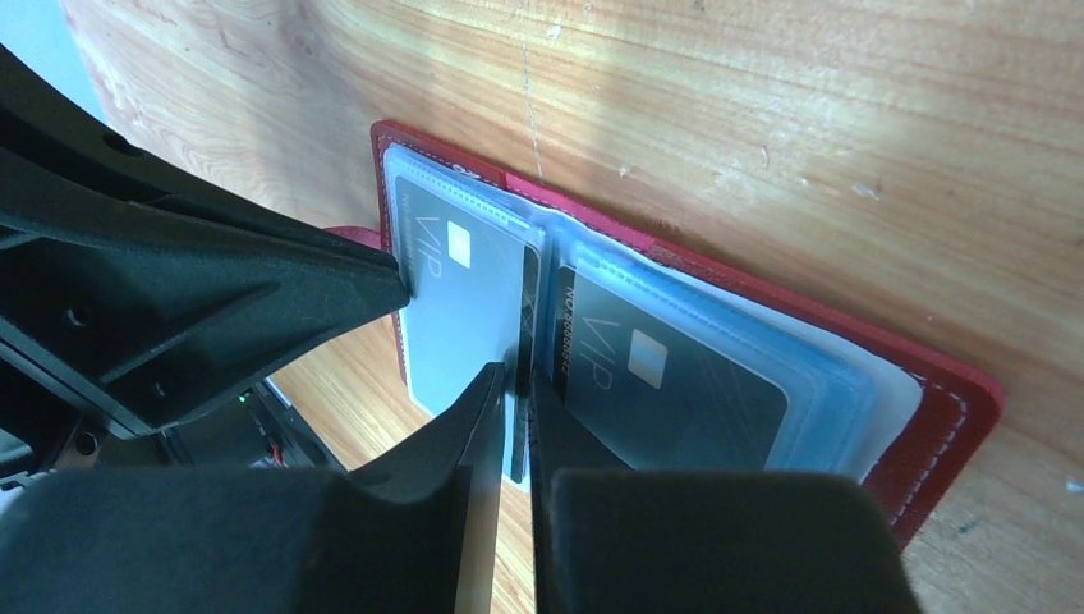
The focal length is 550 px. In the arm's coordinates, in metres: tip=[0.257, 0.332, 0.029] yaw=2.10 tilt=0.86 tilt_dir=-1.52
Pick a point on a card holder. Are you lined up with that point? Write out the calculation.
Card holder: pixel (915, 444)
Where the gripper would land if lowered vertically: (540, 361)
Offset right in the picture ≈ 0.086 m
Offset up in the picture ≈ 0.030 m (as if seen from straight overhead; perspective puts the point's pixel below the landing spot)
Picture right, in the arm's axes = (cos(yaw), sin(yaw)) = (cos(2.10), sin(2.10)) = (-0.505, 0.863)
Picture up, in the arm's axes = (-sin(yaw), cos(yaw)) = (-0.863, -0.505)
Move = offset right * picture right + offset up * picture up = 0.086 * (-0.505, 0.863) + 0.030 * (-0.863, -0.505) = (-0.069, 0.059) m
Goal = tip + move = (0.257, 0.332) + (-0.069, 0.059) = (0.188, 0.391) m
Length of the move = sqrt((-0.069)^2 + 0.059^2) = 0.091 m
Lined up (within 0.02 m)? 0.091 >= 0.02, so no
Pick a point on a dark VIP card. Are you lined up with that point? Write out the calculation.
Dark VIP card: pixel (675, 406)
Where the gripper would land if lowered vertically: (540, 361)
Offset right in the picture ≈ 0.047 m
Offset up in the picture ≈ 0.018 m (as if seen from straight overhead; perspective puts the point's pixel below the landing spot)
Picture right, in the arm's axes = (cos(yaw), sin(yaw)) = (cos(2.10), sin(2.10)) = (-0.505, 0.863)
Picture up, in the arm's axes = (-sin(yaw), cos(yaw)) = (-0.863, -0.505)
Move = offset right * picture right + offset up * picture up = 0.047 * (-0.505, 0.863) + 0.018 * (-0.863, -0.505) = (-0.039, 0.031) m
Goal = tip + move = (0.257, 0.332) + (-0.039, 0.031) = (0.218, 0.363) m
Length of the move = sqrt((-0.039)^2 + 0.031^2) = 0.050 m
Lined up (within 0.02 m)? 0.050 >= 0.02, so no
